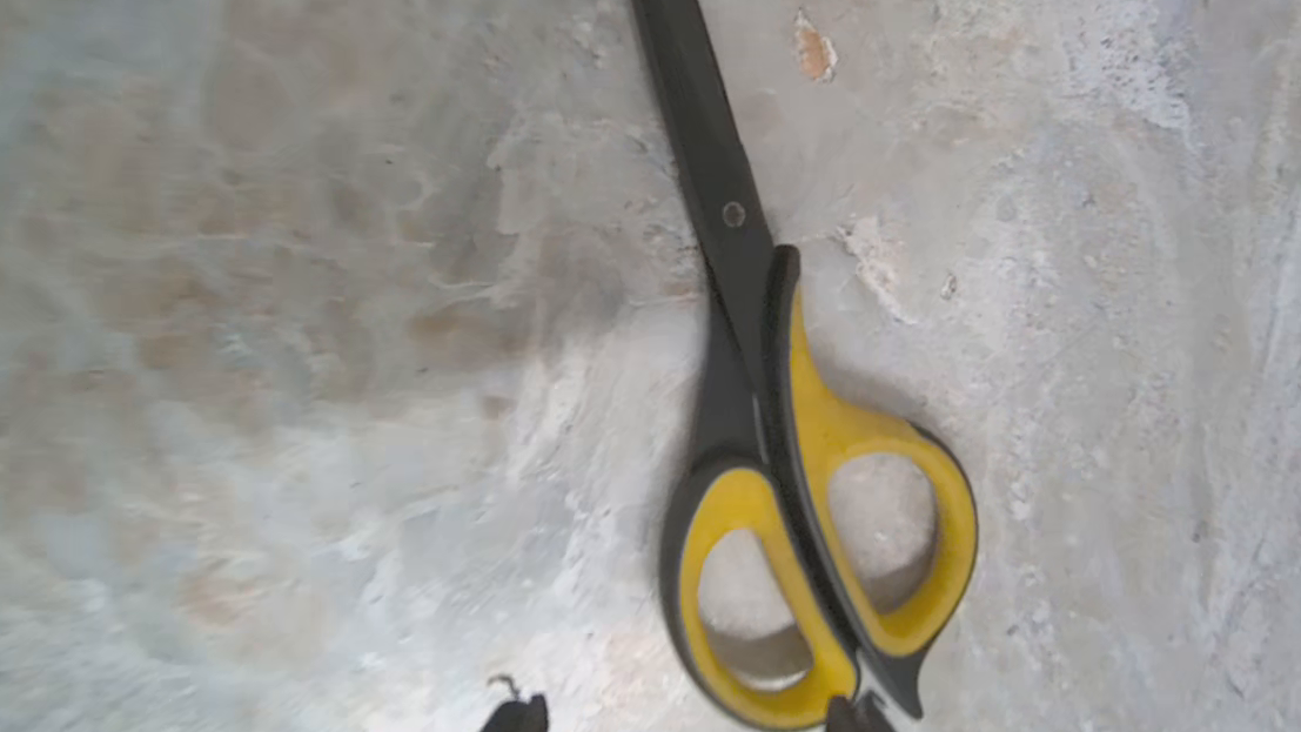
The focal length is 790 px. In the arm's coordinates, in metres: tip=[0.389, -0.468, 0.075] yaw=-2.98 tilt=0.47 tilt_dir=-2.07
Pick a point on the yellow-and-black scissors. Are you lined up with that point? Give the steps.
Yellow-and-black scissors: at (782, 431)
Where the gripper would land: (613, 547)
Offset right in the picture ≈ 0.031 m
Offset up in the picture ≈ 0.019 m
Picture right, in the arm's axes = (cos(yaw), sin(yaw)) = (cos(-2.98), sin(-2.98)) = (-0.987, -0.161)
Picture up, in the arm's axes = (-sin(yaw), cos(yaw)) = (0.161, -0.987)
Move = offset right × picture right + offset up × picture up = 0.031 × (-0.987, -0.161) + 0.019 × (0.161, -0.987) = (-0.028, -0.024) m
New position = tip + move = (0.389, -0.468) + (-0.028, -0.024) = (0.361, -0.492) m
Distance to move = √((-0.028)² + (-0.024)²) = 0.037 m
Lined up (within 0.02 m)? 0.037 ≥ 0.02, so no
